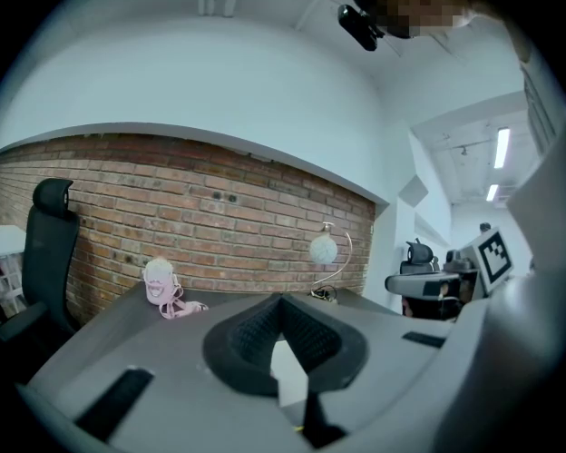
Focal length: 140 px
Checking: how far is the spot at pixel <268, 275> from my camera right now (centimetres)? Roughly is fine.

67

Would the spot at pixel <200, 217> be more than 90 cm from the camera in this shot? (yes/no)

No

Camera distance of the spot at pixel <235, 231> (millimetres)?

606

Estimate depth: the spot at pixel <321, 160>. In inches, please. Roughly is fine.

25

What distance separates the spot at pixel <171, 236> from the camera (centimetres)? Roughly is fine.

50

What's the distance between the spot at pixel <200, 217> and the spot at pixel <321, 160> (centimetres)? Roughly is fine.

63

